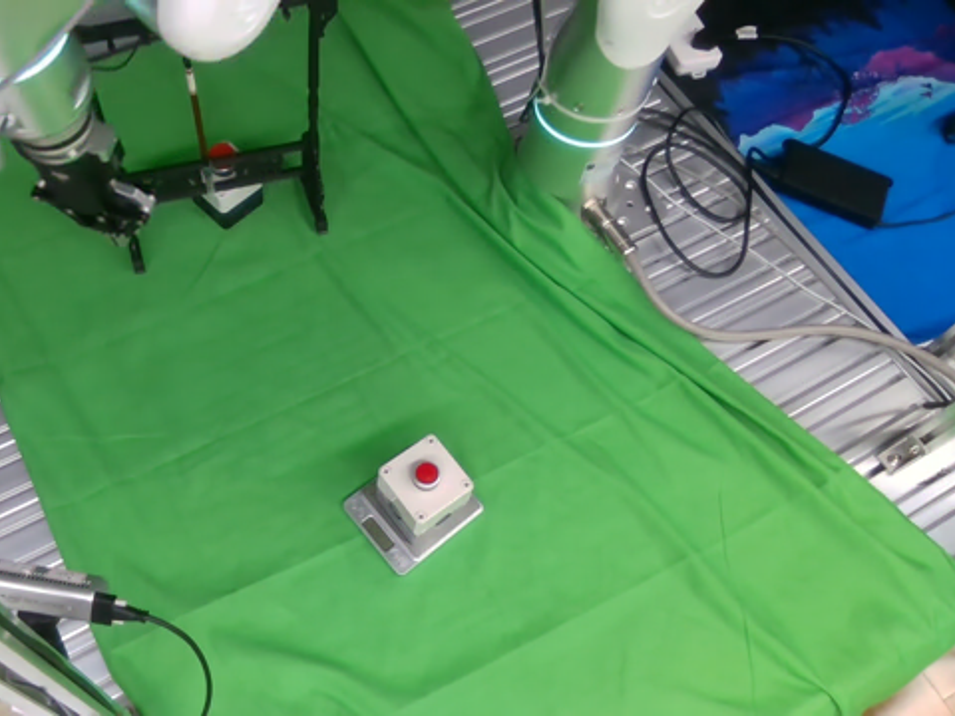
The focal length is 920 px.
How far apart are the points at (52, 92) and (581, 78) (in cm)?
58.1
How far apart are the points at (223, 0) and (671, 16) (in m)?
0.537
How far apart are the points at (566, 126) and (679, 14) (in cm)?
18.3
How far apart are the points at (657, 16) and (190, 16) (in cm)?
54.0
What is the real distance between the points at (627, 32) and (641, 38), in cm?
2.2
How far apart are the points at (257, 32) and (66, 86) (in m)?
0.162
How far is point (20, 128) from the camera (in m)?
0.701
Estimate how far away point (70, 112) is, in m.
0.710
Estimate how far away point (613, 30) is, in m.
0.920
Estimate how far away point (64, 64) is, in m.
0.679
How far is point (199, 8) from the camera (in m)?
0.573
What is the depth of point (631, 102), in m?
1.027
